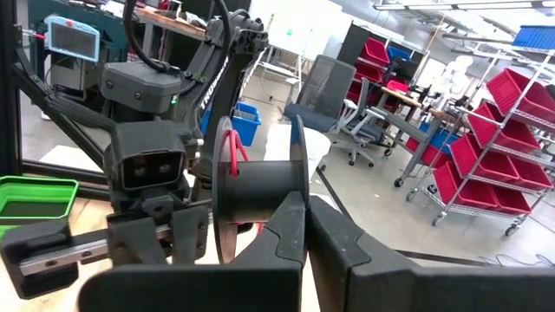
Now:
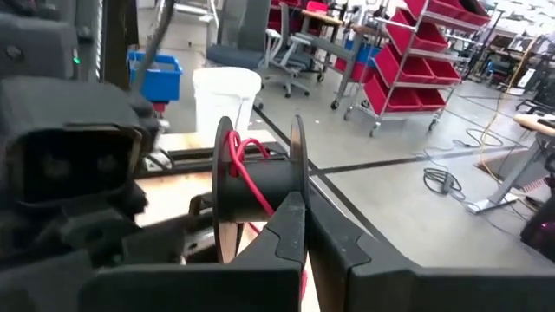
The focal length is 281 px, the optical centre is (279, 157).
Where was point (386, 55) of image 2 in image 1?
[464, 145]
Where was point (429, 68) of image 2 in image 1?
[514, 168]
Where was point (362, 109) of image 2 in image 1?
[427, 194]
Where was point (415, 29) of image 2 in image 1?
[502, 125]
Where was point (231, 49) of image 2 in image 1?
[308, 111]
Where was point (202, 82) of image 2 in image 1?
[275, 135]
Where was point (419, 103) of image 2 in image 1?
[496, 202]
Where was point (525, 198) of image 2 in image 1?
out of view
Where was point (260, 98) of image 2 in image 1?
[325, 160]
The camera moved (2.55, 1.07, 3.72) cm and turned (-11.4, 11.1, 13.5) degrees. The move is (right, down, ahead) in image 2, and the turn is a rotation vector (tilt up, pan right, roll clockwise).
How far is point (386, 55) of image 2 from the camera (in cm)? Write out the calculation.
In image 1: (464, 145)
Lens distortion: small
With the camera's turn undone = (464, 145) rotated by (11.4, -11.1, -13.5) degrees = (387, 57)
Parallax in y = 57 - 55 = 2 px, too small to triangulate
Depth by eye ~ 293.6 cm
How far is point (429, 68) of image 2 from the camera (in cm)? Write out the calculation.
In image 1: (514, 168)
Lens distortion: small
With the camera's turn undone = (514, 168) rotated by (11.4, -11.1, -13.5) degrees = (429, 70)
Parallax in y = 70 - 68 = 2 px, too small to triangulate
Depth by eye ~ 309.0 cm
